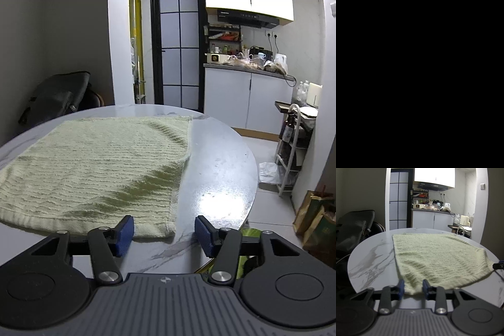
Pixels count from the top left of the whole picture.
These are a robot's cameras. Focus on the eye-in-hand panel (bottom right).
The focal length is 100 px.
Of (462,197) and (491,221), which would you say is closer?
(491,221)

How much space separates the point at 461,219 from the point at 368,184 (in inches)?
83.60

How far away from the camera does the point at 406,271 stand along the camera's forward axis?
0.20m

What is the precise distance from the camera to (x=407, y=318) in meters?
0.05

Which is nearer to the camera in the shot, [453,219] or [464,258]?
[464,258]

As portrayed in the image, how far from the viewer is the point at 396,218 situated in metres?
2.49

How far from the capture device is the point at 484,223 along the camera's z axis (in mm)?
1007

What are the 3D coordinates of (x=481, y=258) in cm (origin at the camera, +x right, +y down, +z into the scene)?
(21.4, 1.7, 28.6)

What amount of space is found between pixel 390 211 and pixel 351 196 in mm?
1815

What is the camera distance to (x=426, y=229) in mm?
589

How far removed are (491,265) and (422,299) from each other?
26.5cm

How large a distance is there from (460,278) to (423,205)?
2.14 meters

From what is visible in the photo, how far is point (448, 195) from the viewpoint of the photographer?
231.6 centimetres

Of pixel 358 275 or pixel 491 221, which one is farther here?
pixel 491 221

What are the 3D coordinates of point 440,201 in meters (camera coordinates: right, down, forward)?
(0.584, -1.389, 2.353)

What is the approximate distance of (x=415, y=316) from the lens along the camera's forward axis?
51 millimetres

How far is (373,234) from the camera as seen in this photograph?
72.6 cm
